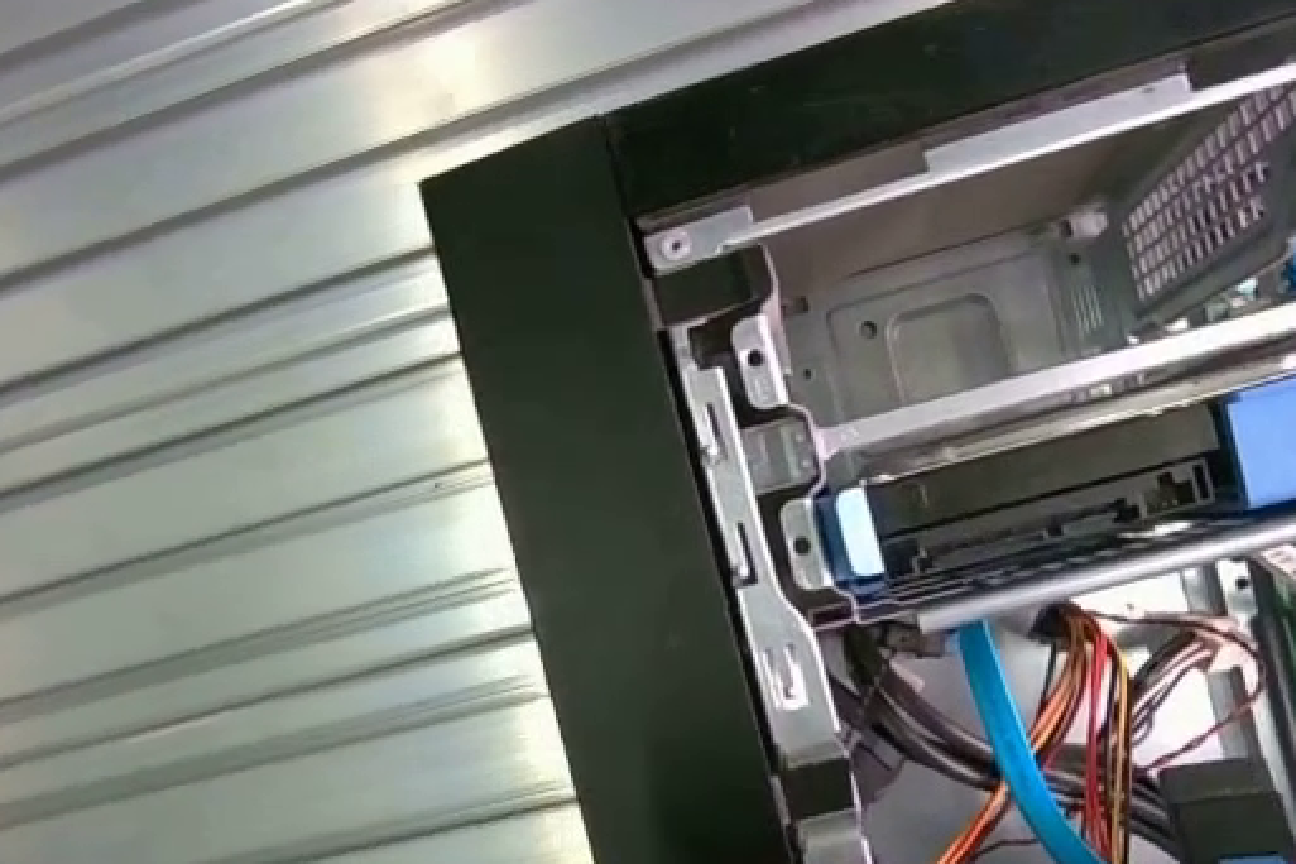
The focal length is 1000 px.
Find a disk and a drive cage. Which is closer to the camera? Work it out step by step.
Disk: pixel (1057, 501), depth ≈ 18.6 cm
Drive cage: pixel (958, 344), depth ≈ 33.3 cm
Depths: 18.6 < 33.3
Answer: disk
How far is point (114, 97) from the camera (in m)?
0.370
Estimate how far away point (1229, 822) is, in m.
0.134
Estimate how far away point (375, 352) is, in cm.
36.5
